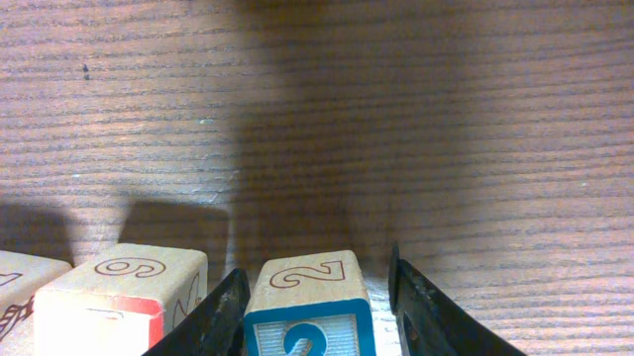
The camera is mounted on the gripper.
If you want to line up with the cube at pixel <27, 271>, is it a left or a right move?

left

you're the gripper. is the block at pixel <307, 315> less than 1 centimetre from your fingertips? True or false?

false

